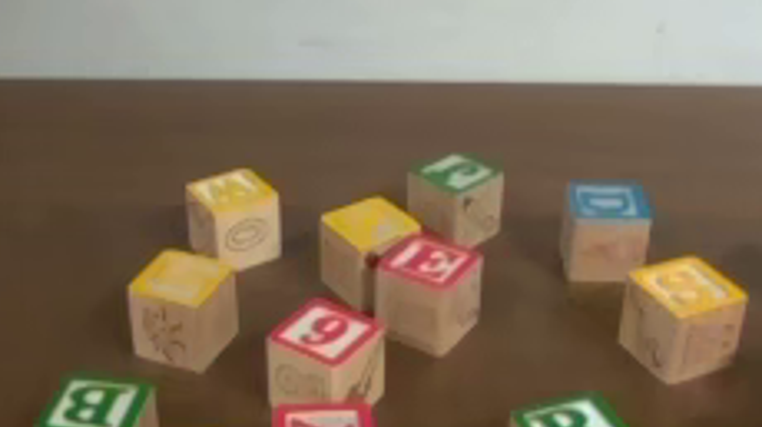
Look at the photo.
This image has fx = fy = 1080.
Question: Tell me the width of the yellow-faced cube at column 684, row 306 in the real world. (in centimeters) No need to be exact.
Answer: Best guess: 4 centimeters.

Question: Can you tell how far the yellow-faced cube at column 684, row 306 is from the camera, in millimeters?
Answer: Close to 372 millimeters.

